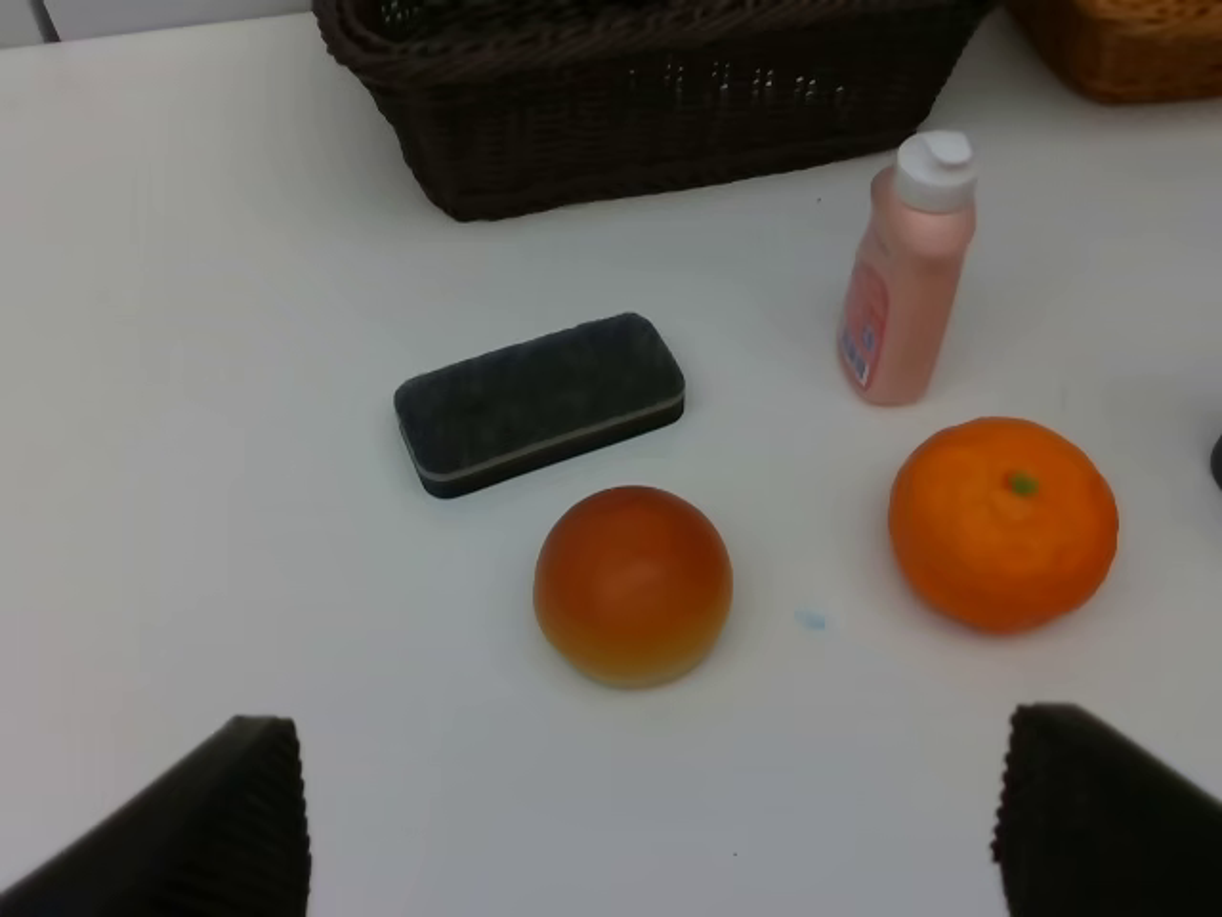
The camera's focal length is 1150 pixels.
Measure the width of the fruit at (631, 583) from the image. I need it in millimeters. 60 mm.
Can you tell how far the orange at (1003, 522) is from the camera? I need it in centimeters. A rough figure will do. 35 cm.
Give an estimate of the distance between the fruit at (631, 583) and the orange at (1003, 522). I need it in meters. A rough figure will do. 0.11 m.
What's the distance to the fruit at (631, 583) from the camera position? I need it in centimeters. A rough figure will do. 34 cm.
